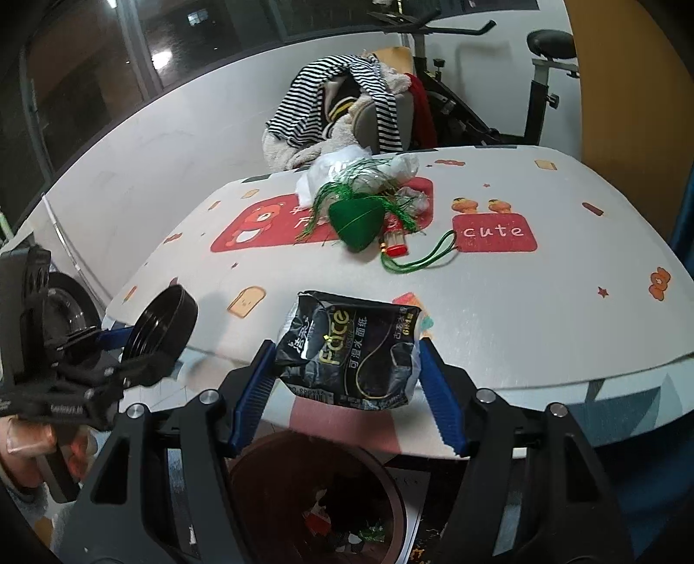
(1) What's the distance to the table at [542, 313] from the camera position, in cm? No need to be exact.
Solution: 17
(2) Is the green tasselled ornament or is the black tissue pack the farther one from the camera?
Solution: green tasselled ornament
(3) Ignore everything else; how wide is the black tissue pack, in cm? No need to be exact.
Solution: 6
(4) Please determine how far apart the green tasselled ornament at [358, 224] and the black tissue pack at [351, 352] are. Measure in cm. No need to be exact.
Solution: 18
